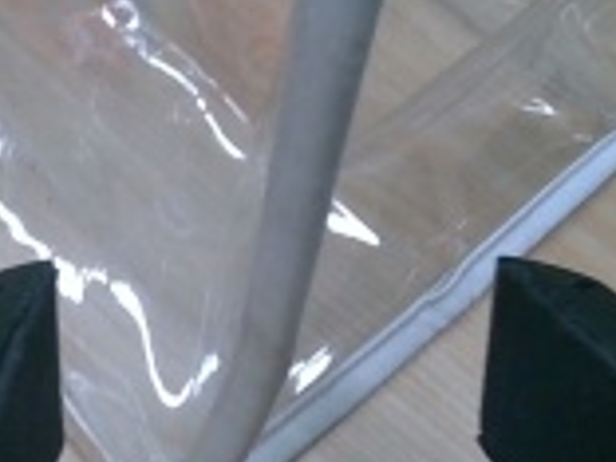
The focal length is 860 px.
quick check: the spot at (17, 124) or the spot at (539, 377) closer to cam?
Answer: The spot at (539, 377) is in front.
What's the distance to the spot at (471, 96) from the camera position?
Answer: Its depth is about 28.3 cm.
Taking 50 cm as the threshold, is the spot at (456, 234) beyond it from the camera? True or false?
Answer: False
